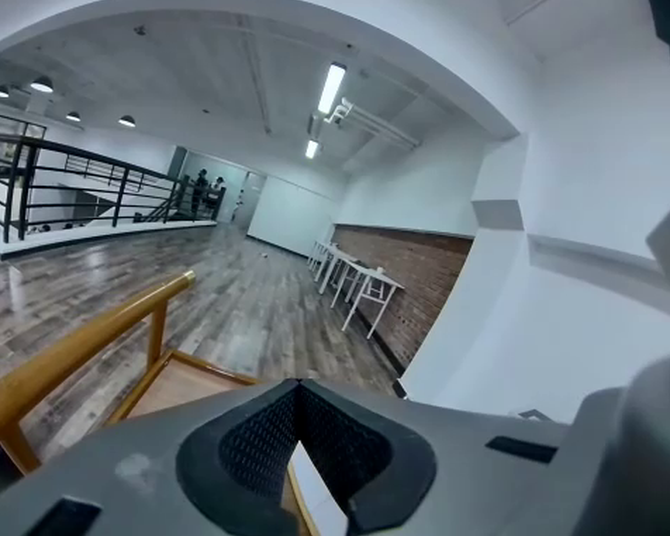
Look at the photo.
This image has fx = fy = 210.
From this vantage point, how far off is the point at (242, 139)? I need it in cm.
473.3cm
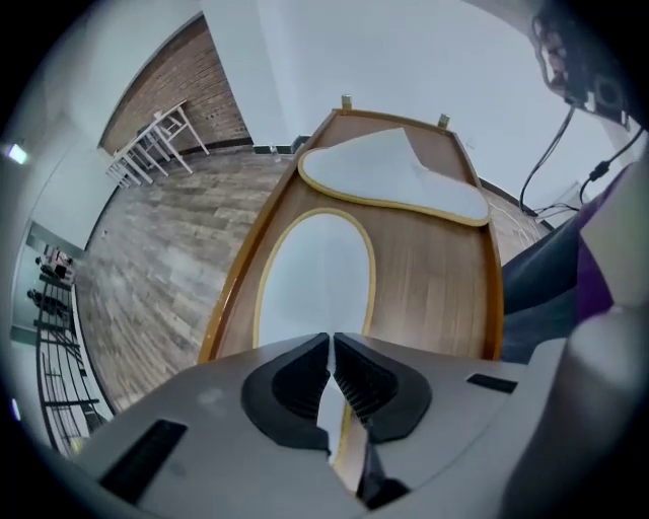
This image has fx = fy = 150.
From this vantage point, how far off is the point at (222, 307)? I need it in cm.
12.7cm
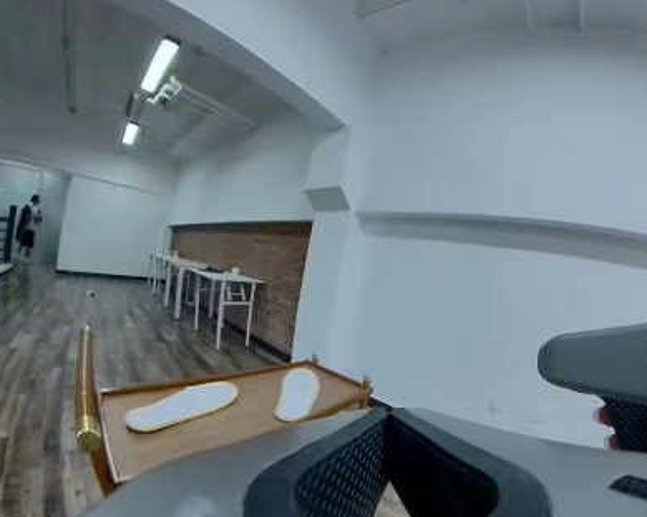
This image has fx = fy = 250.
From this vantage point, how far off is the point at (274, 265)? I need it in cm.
281.6cm
